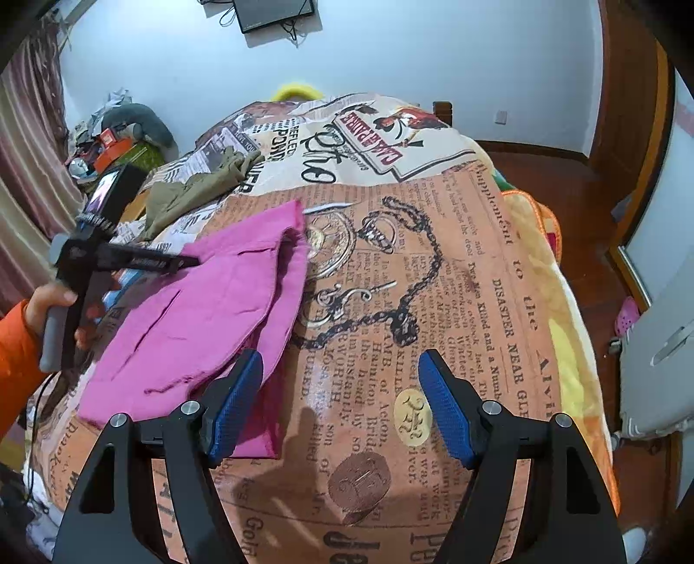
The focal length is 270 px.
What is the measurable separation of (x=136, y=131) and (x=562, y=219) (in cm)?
248.7

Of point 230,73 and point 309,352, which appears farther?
point 230,73

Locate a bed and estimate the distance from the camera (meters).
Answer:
(456, 269), 0.253 meters

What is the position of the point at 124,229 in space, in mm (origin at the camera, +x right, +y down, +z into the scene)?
(-486, -133, 453)

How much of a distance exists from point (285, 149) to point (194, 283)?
1.525 ft

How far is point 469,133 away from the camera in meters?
1.36

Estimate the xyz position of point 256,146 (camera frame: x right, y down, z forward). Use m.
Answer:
(-0.209, -0.356, 0.586)

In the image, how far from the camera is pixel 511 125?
1.25 metres

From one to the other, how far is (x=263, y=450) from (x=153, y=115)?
6.272ft

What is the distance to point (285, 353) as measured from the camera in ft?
0.61

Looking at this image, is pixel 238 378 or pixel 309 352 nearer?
pixel 238 378

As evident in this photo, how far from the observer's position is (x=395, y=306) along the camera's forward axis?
217mm

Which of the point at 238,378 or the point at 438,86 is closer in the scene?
the point at 238,378

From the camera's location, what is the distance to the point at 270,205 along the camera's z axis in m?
0.38

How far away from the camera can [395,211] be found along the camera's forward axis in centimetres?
31.3

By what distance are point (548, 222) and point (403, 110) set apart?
1.239ft

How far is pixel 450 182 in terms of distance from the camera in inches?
13.00

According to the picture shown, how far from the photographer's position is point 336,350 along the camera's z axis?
0.19m
